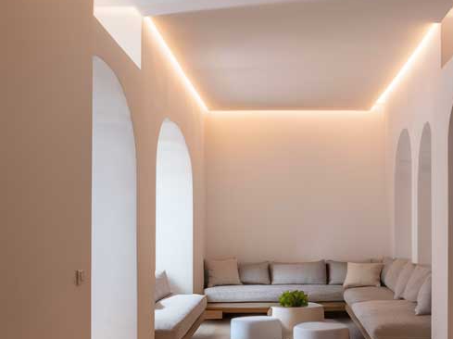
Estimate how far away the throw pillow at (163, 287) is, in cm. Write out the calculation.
Opposite edges: (162, 271), (162, 300)
True size ≈ 32.3 cm
Apparent size = 300 - 271 = 29 px
Focal length ≈ 680 px
Distance = focal length * true size / apparent size = 680 * 32.3 / 29 = 757.4 cm
